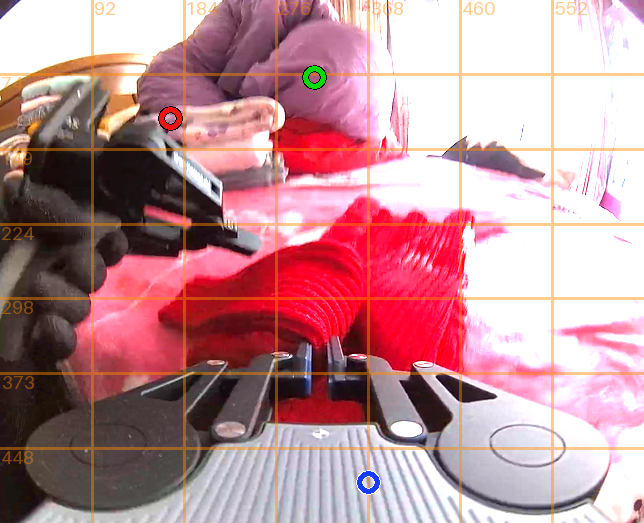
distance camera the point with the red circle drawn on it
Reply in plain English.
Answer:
The z-distance from the camera to the point with the red circle drawn on it is 51.4 centimetres.
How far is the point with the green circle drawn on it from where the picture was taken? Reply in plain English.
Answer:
From the look of it, the point with the green circle drawn on it is 62.0 centimetres from the camera.
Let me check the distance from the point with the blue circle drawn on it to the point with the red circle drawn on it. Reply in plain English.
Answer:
Measured point to point, the point with the blue circle drawn on it and the point with the red circle drawn on it are 67.2 centimetres apart.
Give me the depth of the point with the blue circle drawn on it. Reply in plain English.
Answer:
The estimated depth of the point with the blue circle drawn on it from the camera is 4.2 centimetres.
